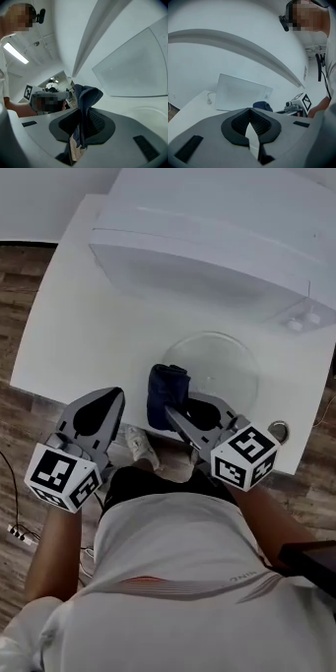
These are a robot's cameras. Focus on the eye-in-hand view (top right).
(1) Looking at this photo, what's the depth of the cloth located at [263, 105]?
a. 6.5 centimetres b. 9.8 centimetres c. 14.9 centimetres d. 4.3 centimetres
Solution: c. 14.9 centimetres
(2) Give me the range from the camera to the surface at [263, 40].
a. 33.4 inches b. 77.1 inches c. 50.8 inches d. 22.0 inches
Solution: d. 22.0 inches
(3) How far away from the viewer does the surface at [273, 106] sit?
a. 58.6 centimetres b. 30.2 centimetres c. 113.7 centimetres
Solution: c. 113.7 centimetres
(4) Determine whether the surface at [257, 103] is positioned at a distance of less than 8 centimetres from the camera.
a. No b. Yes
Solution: a. No
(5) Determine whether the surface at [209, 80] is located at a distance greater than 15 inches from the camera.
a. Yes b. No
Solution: a. Yes
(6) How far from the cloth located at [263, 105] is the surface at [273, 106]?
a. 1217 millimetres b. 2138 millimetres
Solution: a. 1217 millimetres
